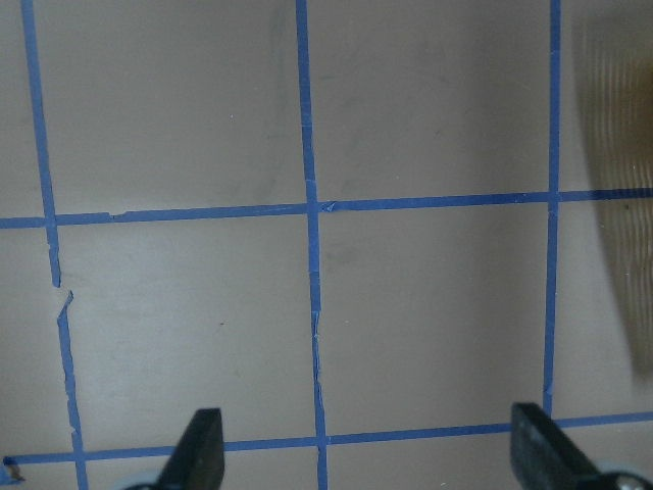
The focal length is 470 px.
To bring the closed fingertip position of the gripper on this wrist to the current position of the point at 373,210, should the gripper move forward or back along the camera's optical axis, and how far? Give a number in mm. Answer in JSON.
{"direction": "forward", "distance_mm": 296}

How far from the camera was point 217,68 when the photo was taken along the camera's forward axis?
429 mm

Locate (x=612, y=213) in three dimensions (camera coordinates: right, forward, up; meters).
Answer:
(0.280, 0.470, 0.028)

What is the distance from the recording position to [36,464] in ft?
1.549

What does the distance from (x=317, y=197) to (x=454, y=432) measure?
0.283 m

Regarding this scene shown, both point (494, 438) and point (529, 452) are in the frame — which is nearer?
point (529, 452)

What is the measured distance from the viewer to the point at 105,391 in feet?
1.526

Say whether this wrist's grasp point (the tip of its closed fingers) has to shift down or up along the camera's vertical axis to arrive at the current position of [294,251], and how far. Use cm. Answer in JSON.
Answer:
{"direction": "up", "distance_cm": 5.1}

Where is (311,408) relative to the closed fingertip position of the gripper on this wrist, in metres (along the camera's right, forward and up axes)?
(-0.032, 0.321, -0.110)

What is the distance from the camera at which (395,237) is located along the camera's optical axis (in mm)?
461

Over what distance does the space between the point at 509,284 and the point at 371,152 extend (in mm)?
191

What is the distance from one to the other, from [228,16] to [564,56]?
316 millimetres

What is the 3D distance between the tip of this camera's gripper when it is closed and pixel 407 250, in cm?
31.4

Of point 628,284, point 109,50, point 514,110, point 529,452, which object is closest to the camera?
point 529,452

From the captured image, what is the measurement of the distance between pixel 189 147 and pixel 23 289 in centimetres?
20.9

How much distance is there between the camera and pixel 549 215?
1.530 ft

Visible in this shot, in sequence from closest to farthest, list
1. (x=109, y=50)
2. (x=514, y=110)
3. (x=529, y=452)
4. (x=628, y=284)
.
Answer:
(x=529, y=452), (x=109, y=50), (x=514, y=110), (x=628, y=284)

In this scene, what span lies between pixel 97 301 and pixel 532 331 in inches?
17.02

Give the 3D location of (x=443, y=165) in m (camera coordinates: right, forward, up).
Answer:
(0.106, 0.453, 0.073)

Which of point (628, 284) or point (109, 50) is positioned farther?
point (628, 284)

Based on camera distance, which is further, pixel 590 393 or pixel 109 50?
pixel 590 393

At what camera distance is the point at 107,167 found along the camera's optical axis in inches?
17.15

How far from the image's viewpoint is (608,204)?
468 mm

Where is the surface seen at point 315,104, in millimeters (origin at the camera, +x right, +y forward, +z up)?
(-16, 438, 128)

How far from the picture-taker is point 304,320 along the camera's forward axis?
1.532 ft

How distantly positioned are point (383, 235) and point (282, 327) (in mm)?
135

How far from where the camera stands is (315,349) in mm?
472
